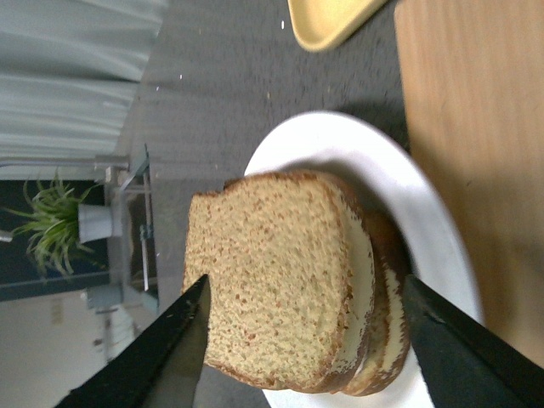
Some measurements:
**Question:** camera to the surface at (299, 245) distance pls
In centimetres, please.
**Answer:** 15.9 centimeters

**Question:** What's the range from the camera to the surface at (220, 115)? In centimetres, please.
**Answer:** 37.2 centimeters

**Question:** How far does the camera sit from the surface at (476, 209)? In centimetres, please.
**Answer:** 11.9 centimeters

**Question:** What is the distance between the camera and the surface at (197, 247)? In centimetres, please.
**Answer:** 23.2 centimeters

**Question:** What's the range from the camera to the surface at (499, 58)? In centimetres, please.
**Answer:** 11.0 centimeters

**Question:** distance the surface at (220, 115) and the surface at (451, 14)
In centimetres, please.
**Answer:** 27.9 centimeters

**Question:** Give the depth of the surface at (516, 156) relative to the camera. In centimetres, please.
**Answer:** 10.7 centimeters

